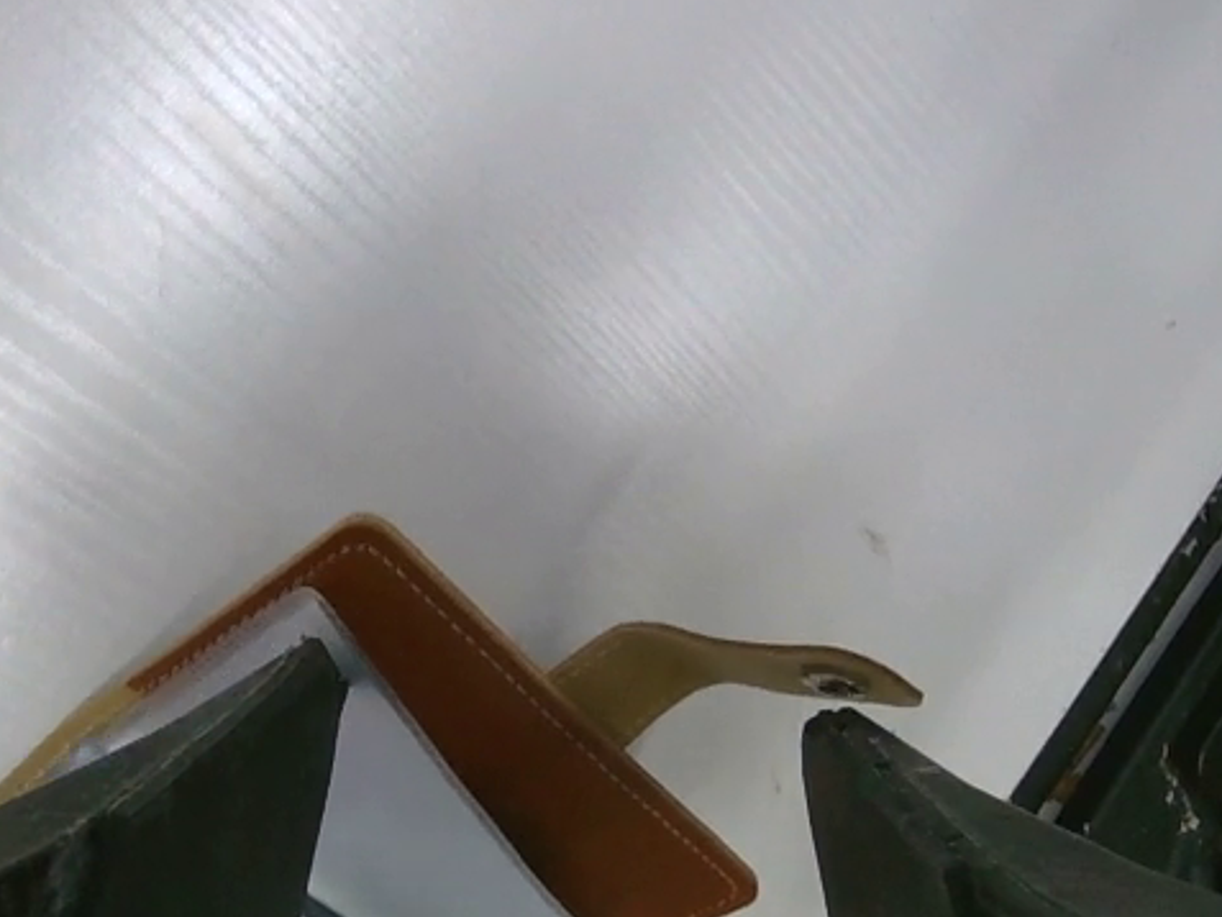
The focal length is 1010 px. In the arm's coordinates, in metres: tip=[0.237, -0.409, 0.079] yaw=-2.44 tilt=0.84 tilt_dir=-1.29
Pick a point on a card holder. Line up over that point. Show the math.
Card holder: at (536, 741)
Where the gripper would land: (550, 723)
Gap right in the picture ≈ -0.001 m
Gap up in the picture ≈ -0.003 m
Picture right, in the arm's axes = (cos(yaw), sin(yaw)) = (cos(-2.44), sin(-2.44)) = (-0.764, -0.645)
Picture up, in the arm's axes = (-sin(yaw), cos(yaw)) = (0.645, -0.764)
Move = gap right * picture right + gap up * picture up = -0.001 * (-0.764, -0.645) + (-0.003) * (0.645, -0.764) = (-0.001, 0.003) m
Goal = tip + move = (0.237, -0.409) + (-0.001, 0.003) = (0.236, -0.406) m
Distance to move = sqrt((-0.001)^2 + 0.003^2) = 0.003 m
Lined up before the move (within 0.02 m)? 0.003 < 0.02, so yes
